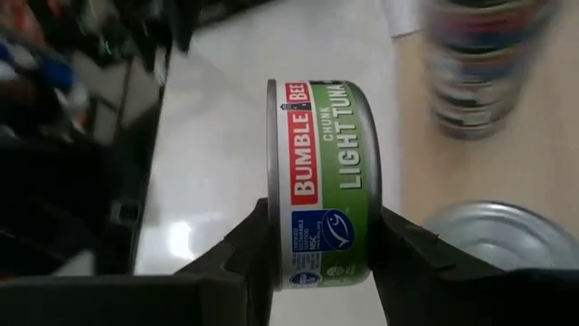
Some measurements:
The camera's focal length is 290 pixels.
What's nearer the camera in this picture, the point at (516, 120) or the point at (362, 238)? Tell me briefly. The point at (362, 238) is closer to the camera.
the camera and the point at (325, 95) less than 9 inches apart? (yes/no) yes
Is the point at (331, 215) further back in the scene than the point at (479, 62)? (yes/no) no
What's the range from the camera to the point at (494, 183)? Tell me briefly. Approximately 12.2 inches.
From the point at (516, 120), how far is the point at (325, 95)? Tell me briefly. 12.6 inches
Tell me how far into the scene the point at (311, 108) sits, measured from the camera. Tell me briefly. It's roughly 3.7 inches from the lens.
